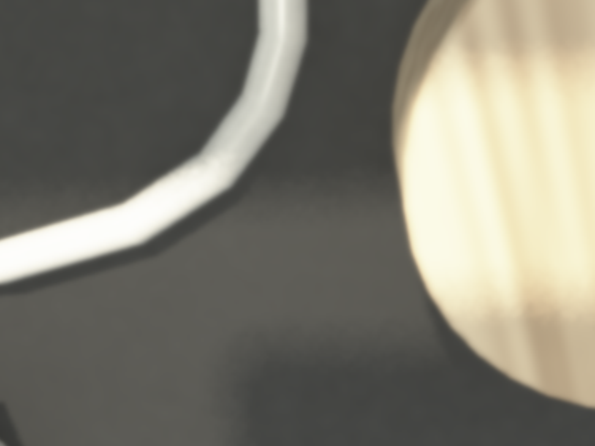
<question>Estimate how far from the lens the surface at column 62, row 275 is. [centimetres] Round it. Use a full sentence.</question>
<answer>The surface at column 62, row 275 appears at a camera distance of 10 centimetres.</answer>
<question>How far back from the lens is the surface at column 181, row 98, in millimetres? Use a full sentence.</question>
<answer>From the viewpoint of this photo, the surface at column 181, row 98 is 86 millimetres away.</answer>
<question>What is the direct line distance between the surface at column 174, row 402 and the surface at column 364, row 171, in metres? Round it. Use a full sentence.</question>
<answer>The estimated distance from the surface at column 364, row 171 to the surface at column 174, row 402 is 0.04 metres.</answer>
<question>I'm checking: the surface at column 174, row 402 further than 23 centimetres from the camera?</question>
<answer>No.</answer>
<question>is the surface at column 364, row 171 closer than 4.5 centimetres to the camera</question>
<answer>No.</answer>
